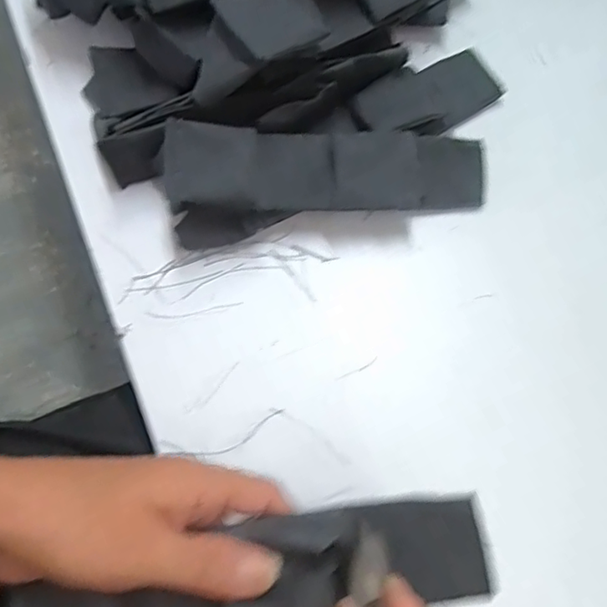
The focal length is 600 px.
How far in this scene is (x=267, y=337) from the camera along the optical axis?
361 millimetres

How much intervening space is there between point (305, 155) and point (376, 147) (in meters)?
0.044

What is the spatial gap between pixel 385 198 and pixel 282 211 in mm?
62

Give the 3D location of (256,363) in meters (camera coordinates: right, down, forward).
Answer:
(-0.028, 0.036, 0.357)

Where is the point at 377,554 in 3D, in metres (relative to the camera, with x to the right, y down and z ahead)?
(0.030, 0.101, 0.239)

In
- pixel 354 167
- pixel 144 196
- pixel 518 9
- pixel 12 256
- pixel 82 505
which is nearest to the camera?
pixel 82 505

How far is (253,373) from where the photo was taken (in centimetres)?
35.6

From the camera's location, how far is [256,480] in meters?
0.253

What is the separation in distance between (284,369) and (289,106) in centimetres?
15.8

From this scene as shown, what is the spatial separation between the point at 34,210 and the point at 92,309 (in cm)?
28.2

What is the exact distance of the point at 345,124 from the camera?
1.189 ft

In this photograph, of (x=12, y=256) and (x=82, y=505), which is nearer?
(x=82, y=505)

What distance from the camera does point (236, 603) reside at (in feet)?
0.743

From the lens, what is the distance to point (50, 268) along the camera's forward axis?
1223 millimetres

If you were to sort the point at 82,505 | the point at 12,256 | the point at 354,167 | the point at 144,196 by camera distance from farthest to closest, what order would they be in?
the point at 12,256 → the point at 144,196 → the point at 354,167 → the point at 82,505

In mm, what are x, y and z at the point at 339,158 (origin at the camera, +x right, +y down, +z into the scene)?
(21, -85, 347)

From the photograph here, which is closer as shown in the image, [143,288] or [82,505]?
[82,505]

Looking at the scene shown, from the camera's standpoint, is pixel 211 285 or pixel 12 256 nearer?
pixel 211 285

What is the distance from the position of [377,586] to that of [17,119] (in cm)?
140.8

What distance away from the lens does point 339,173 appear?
0.345 metres

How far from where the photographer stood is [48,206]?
1272 millimetres

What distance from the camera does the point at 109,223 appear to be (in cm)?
38.5

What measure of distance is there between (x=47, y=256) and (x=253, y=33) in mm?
1036
